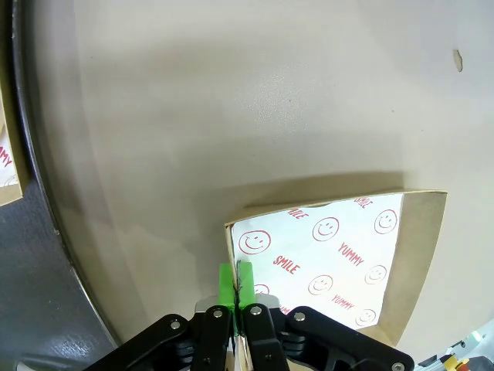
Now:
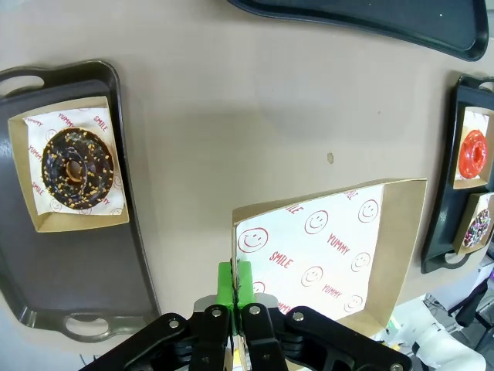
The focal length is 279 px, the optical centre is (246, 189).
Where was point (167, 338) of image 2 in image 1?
on the gripper
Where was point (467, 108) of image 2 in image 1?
out of view
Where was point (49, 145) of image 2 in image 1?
out of view
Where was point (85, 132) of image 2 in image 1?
out of view
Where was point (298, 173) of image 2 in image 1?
[414, 81]
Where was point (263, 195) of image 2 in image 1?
[350, 127]
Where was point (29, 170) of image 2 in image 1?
out of view
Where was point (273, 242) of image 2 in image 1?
moved
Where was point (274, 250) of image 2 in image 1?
moved
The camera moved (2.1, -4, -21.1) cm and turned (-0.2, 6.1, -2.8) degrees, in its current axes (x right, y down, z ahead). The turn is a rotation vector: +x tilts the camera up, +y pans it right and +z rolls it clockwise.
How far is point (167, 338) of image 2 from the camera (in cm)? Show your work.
Same point in image 1: it moves with the camera, so can't triangulate
Depth by eye: about 8.7 cm
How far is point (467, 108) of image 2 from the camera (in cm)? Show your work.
Same point in image 1: out of view, so can't triangulate
Depth by eye: about 34.1 cm
